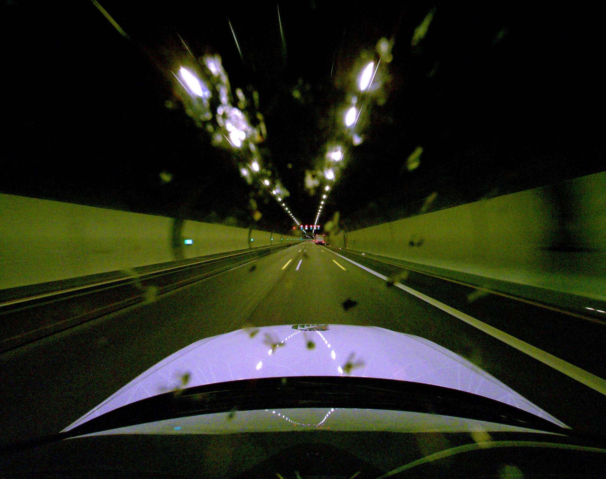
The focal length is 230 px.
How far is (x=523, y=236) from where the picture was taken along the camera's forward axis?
750 cm

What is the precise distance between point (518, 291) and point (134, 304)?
397 inches

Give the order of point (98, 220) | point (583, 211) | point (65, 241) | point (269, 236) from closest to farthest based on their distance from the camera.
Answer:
point (583, 211) → point (65, 241) → point (98, 220) → point (269, 236)

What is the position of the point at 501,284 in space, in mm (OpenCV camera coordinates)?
(6160, 1448, 7201)

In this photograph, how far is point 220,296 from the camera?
6237mm

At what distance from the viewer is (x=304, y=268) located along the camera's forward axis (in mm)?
12429

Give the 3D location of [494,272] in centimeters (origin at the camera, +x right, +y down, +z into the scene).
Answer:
(697, 128, 845)

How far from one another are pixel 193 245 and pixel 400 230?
16793 millimetres

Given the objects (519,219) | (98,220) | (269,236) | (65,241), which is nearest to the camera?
(519,219)

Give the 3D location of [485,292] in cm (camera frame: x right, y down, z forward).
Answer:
(506, 151, 642)

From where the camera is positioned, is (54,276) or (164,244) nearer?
(54,276)

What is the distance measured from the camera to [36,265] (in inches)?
315

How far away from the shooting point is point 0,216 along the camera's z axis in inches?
281

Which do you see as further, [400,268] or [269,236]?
[269,236]

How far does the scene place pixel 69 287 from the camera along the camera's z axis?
303 inches

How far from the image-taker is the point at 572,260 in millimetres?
6024

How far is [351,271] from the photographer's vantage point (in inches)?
435

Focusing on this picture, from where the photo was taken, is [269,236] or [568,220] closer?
[568,220]

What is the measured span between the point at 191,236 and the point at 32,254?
1076 centimetres

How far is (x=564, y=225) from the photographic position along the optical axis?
6.15 metres

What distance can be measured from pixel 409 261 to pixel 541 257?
26.7 feet

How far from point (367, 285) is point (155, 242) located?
13.4m

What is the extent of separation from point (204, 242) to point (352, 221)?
20.8 metres
